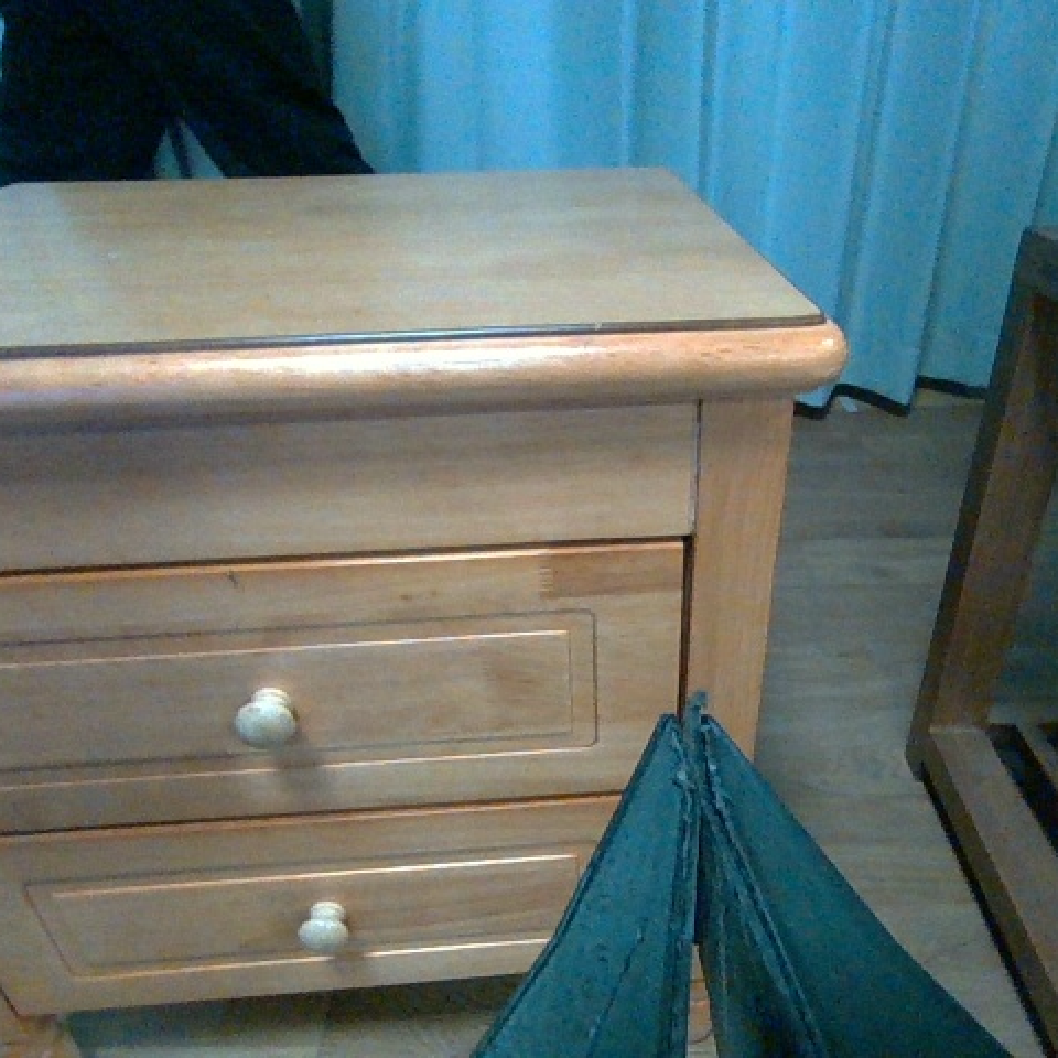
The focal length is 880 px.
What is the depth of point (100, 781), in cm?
40.7
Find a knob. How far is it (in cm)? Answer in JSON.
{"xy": [267, 721], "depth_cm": 37.7}
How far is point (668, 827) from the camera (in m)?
0.08
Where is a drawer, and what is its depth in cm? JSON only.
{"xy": [80, 699], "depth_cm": 38.2}
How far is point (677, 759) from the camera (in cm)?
9.0
